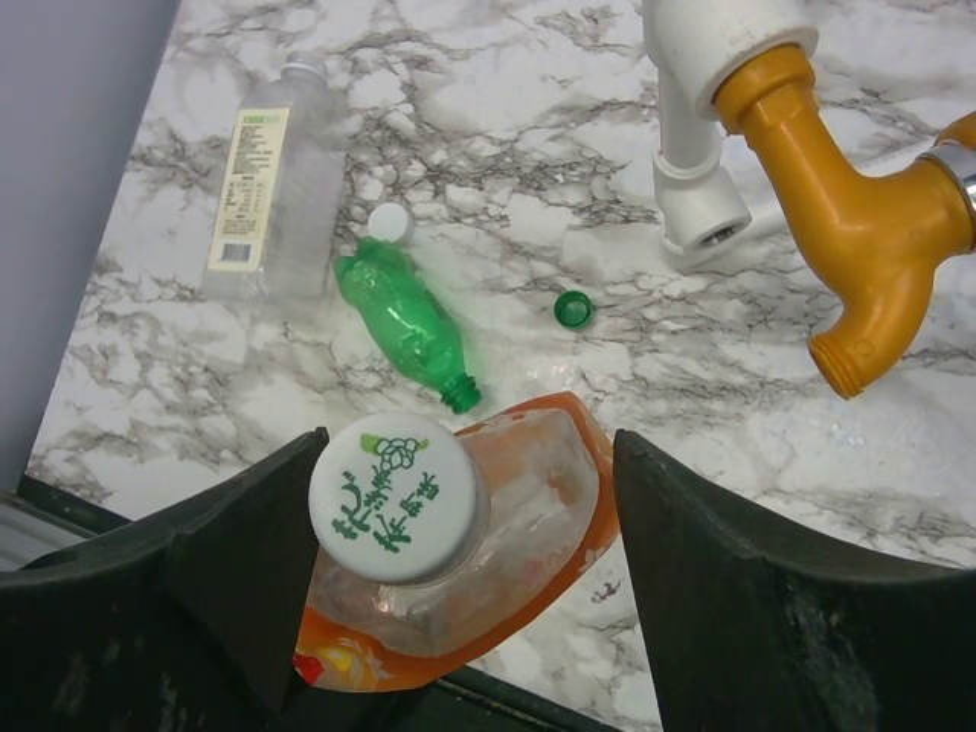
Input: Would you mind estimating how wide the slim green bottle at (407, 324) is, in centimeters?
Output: 5.7 cm
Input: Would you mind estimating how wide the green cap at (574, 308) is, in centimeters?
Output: 2.9 cm
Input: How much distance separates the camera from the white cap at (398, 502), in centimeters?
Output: 10.2 cm
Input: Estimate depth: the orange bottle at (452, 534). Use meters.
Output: 0.101 m
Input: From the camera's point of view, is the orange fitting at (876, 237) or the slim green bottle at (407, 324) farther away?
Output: the slim green bottle
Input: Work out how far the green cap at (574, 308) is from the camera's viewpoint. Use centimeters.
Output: 47.2 cm
